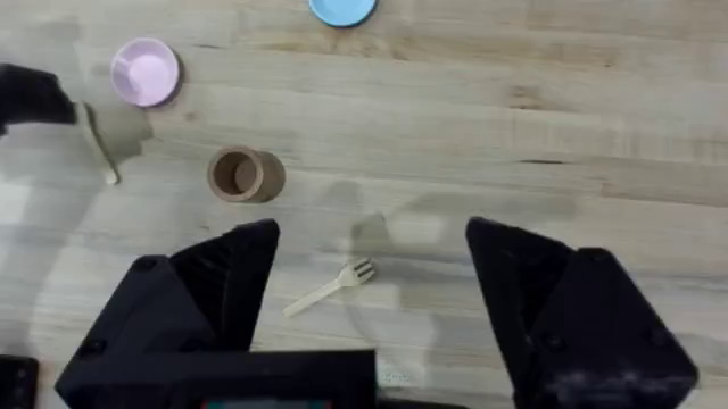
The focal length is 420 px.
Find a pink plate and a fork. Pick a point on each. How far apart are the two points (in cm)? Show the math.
Pink plate: at (145, 64), depth: about 48.3 cm
Fork: at (357, 270), depth: about 46.4 cm
Difference across the image: about 34.3 cm
Depth difference = 48.3 - 46.4 = 1.9 cm
Total distance = sqrt(difference across the image^2 + depth difference^2) = sqrt(34.3^2 + 1.9^2) = 34.4 cm
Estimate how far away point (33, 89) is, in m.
0.351
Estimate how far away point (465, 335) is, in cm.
46.1
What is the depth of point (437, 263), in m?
0.466
